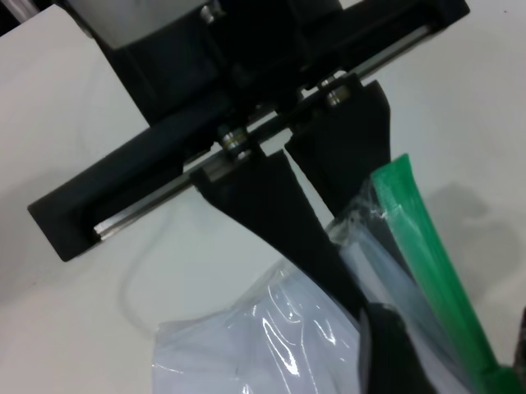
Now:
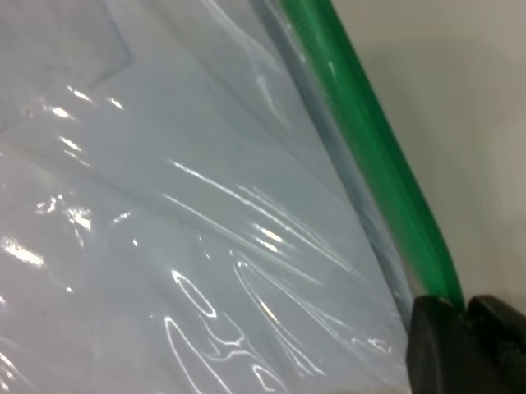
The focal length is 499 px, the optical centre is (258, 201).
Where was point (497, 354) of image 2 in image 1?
on the gripper
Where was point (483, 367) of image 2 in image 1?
on the gripper
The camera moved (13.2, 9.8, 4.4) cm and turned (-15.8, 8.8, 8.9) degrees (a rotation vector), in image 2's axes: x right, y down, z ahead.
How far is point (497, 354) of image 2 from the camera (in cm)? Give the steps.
In image 1: it moves with the camera, so can't triangulate
Depth by eye: about 10.2 cm
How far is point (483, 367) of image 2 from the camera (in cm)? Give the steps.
In image 1: it moves with the camera, so can't triangulate
Depth by eye: about 9.3 cm
